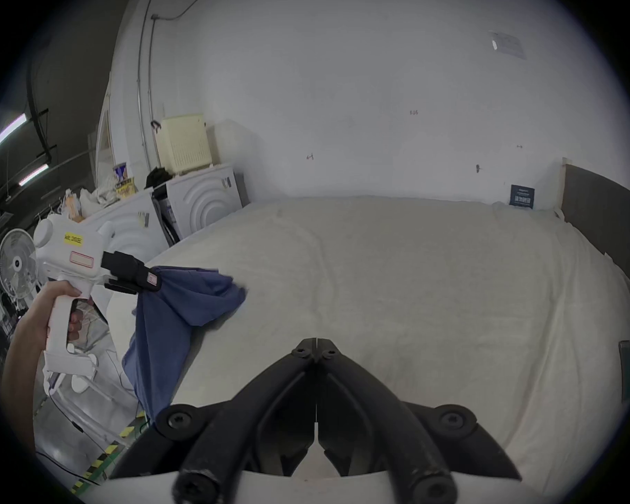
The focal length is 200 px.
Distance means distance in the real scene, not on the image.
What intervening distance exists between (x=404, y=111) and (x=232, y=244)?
1.048 m

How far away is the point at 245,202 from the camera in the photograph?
159.8 cm

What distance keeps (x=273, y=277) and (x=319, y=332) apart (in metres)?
0.204

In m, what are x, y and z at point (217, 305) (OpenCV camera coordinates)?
(-0.191, 0.103, 0.346)

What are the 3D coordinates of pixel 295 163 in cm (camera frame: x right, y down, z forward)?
(-12.8, -59.1, 122.3)

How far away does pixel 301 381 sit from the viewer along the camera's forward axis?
7.5cm

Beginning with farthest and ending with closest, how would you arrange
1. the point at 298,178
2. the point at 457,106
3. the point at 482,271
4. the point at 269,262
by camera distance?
the point at 298,178, the point at 457,106, the point at 269,262, the point at 482,271

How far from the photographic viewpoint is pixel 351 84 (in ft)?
2.706

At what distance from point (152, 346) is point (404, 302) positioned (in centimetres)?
43.8

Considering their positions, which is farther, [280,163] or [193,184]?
[280,163]

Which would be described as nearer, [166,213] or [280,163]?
[166,213]

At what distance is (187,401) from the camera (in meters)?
0.203

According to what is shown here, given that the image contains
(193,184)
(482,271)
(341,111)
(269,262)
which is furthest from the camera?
(193,184)

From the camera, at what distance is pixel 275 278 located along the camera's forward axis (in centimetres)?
46.0

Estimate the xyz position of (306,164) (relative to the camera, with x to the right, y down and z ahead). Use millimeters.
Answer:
(-55, -567, 1193)

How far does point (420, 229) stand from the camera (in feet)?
1.866

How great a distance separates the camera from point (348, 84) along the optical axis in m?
0.828

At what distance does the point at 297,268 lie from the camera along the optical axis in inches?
18.89

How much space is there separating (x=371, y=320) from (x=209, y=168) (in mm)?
1342

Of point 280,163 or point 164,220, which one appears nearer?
point 164,220

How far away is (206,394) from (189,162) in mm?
1548

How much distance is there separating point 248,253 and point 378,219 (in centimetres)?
46.9

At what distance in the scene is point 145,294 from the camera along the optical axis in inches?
9.56
